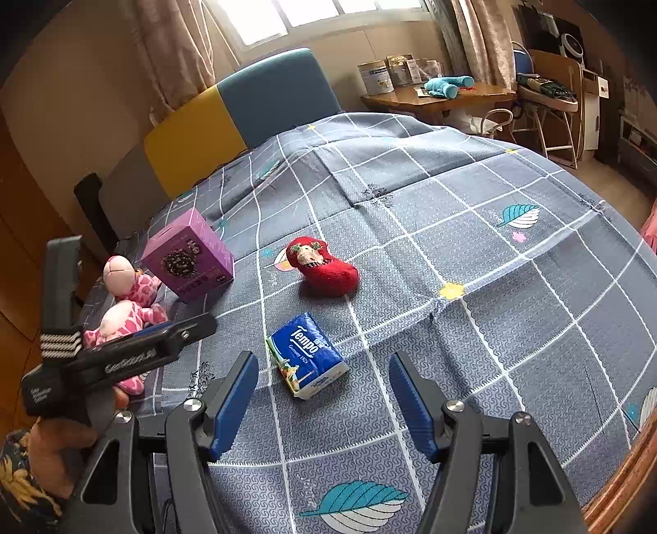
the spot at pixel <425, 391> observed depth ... 8.3 centimetres
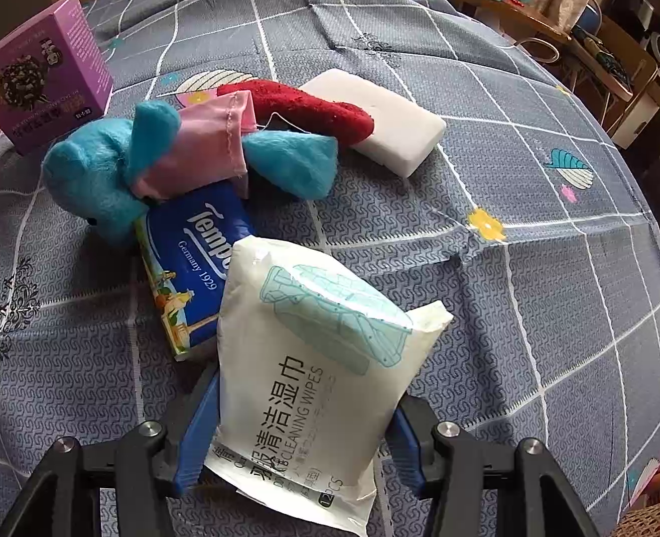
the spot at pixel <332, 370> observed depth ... 9.3 centimetres
